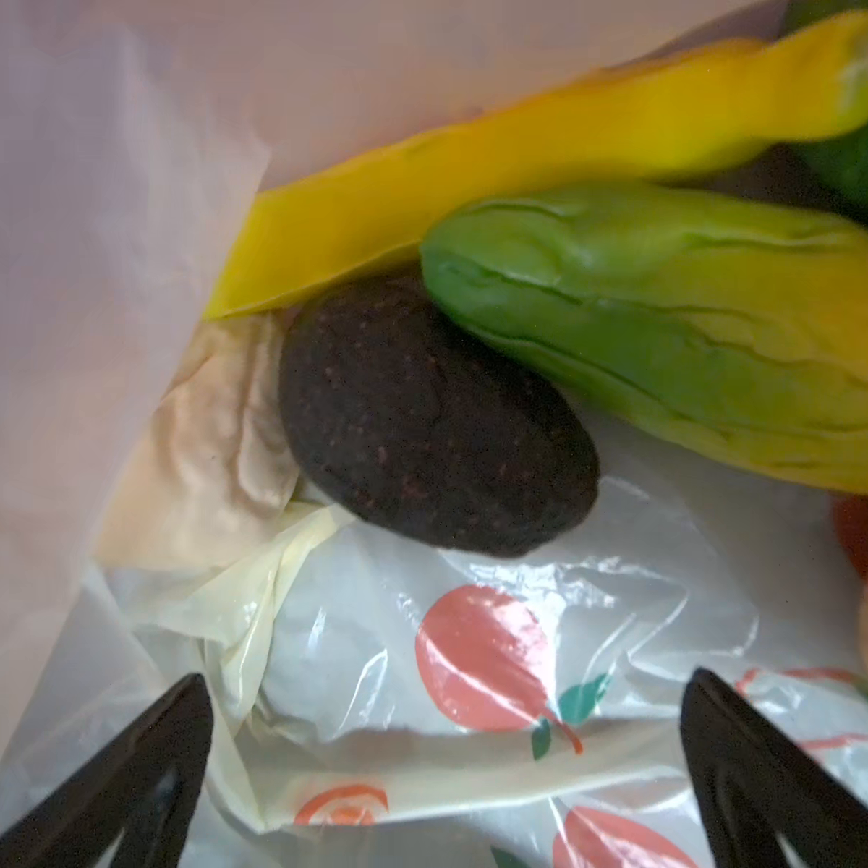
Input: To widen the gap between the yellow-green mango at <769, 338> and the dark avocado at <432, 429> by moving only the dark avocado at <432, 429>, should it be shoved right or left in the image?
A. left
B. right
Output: A
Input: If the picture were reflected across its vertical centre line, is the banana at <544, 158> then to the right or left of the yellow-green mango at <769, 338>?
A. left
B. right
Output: B
